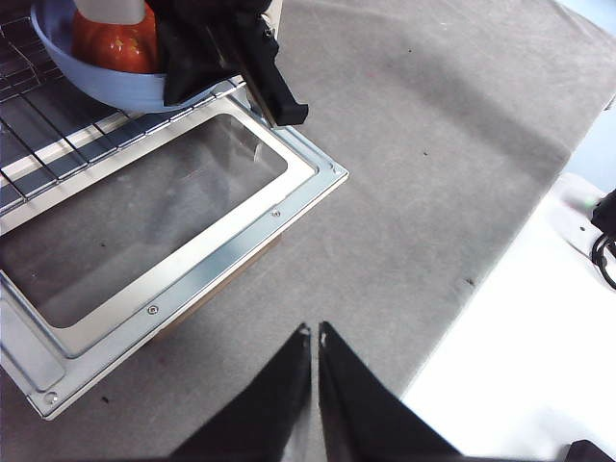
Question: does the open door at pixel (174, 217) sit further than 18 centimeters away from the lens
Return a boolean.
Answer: true

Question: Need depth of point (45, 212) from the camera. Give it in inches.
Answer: 14.5 inches

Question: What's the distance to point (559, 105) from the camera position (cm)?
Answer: 61.6 centimeters

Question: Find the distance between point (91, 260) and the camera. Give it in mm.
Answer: 354 millimeters

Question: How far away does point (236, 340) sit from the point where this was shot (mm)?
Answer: 345 millimeters

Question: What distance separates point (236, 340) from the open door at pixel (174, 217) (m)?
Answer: 0.126 meters

